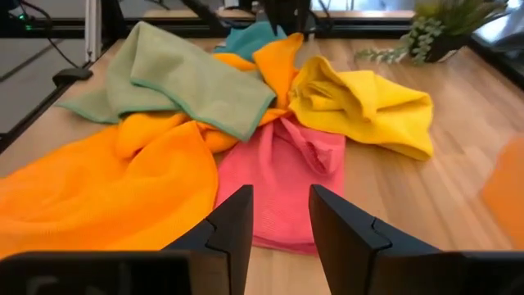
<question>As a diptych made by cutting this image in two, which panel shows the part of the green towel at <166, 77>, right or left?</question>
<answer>left</answer>
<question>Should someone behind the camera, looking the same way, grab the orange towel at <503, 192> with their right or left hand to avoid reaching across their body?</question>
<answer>right</answer>
